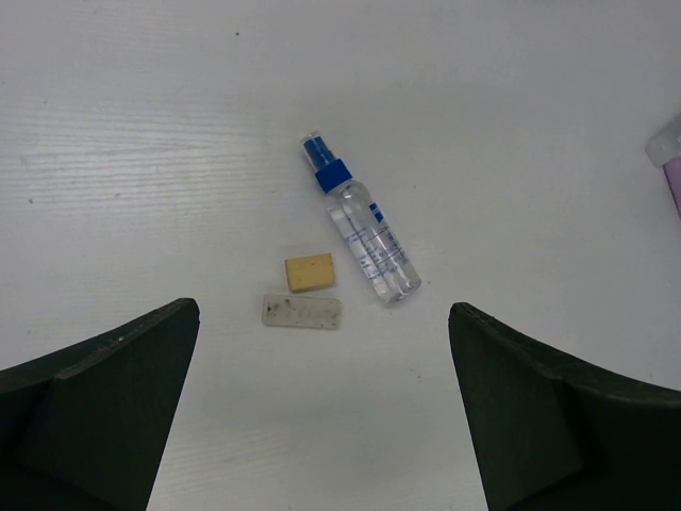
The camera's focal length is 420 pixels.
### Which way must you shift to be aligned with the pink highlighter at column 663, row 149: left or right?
right

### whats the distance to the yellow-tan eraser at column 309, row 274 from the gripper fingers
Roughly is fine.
about 14 cm

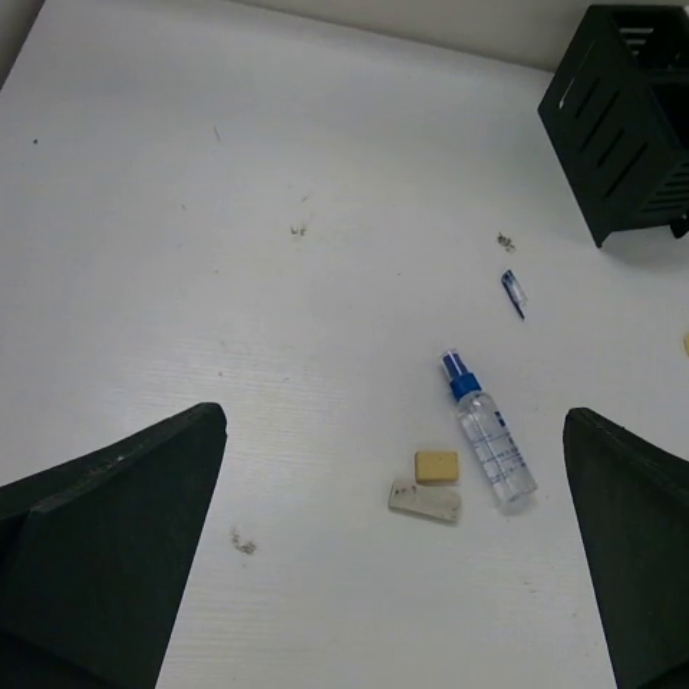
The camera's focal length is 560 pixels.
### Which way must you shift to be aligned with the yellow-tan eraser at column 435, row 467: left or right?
right

